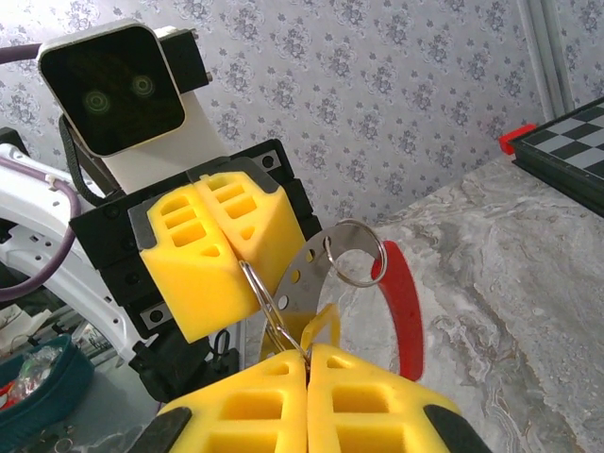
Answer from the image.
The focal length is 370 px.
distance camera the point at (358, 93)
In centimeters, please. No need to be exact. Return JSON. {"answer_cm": 68}
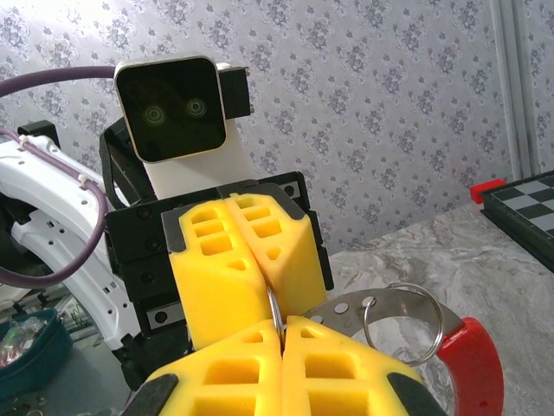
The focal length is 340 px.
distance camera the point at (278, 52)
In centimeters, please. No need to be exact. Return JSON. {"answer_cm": 65}
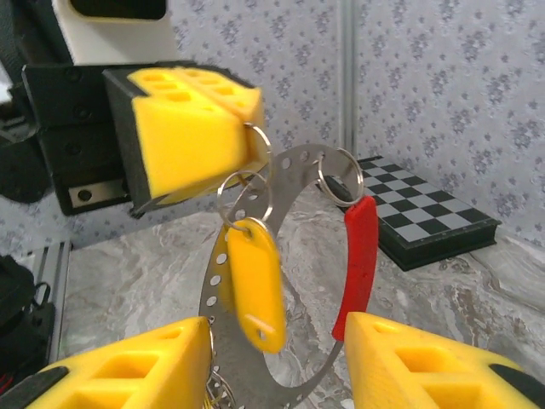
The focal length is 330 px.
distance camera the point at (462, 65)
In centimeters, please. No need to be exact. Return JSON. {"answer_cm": 60}
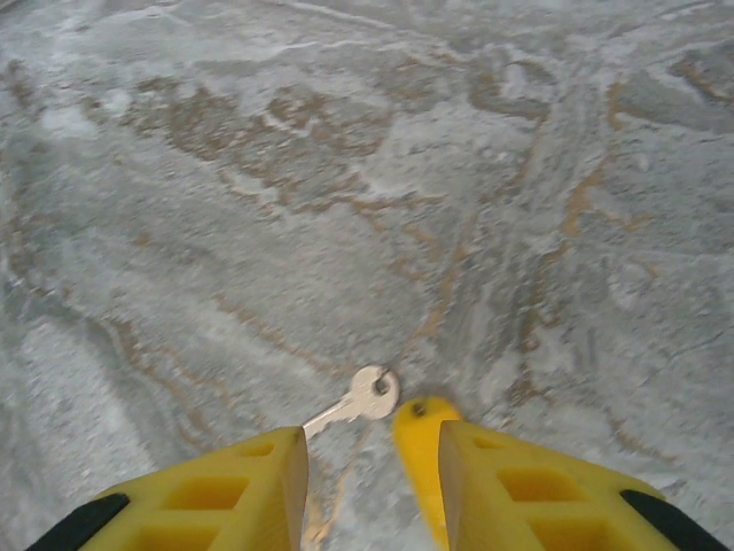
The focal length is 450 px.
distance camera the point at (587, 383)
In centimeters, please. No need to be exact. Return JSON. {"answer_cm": 12}
